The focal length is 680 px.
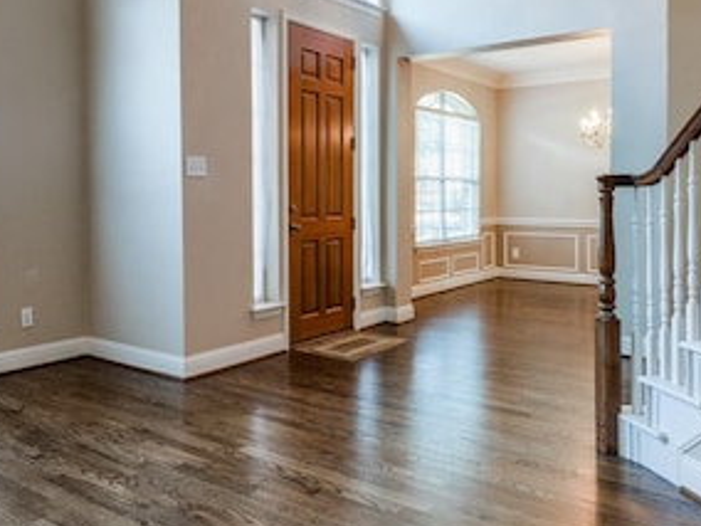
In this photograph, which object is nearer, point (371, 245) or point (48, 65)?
point (48, 65)

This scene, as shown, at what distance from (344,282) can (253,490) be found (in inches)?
120

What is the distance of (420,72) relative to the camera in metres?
7.63

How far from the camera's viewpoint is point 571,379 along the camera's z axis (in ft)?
14.7

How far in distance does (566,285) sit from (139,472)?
712 centimetres

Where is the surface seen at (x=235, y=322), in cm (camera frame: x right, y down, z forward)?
(-80, 39, 455)

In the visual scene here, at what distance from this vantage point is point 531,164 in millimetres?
9309

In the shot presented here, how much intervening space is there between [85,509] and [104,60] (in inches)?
119

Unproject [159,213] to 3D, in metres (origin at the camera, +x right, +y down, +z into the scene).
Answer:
(-1.23, -0.32, 4.15)

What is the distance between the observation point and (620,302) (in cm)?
519

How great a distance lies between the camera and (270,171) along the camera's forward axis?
4847 mm

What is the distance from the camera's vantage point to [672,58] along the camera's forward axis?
191 inches

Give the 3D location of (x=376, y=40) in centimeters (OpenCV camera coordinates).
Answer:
(19, -196, 587)

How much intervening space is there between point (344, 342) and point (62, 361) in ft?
6.79

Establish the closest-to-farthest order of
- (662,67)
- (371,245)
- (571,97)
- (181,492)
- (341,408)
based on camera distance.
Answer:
1. (181,492)
2. (341,408)
3. (662,67)
4. (371,245)
5. (571,97)

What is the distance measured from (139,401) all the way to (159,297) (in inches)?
29.4

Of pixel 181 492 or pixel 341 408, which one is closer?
pixel 181 492

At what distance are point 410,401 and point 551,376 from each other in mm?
1074

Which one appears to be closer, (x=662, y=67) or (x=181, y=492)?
(x=181, y=492)

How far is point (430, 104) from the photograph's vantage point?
8105mm

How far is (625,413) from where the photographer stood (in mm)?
3250

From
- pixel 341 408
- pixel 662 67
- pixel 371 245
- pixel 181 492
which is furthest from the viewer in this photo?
pixel 371 245

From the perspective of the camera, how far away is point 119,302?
14.5ft
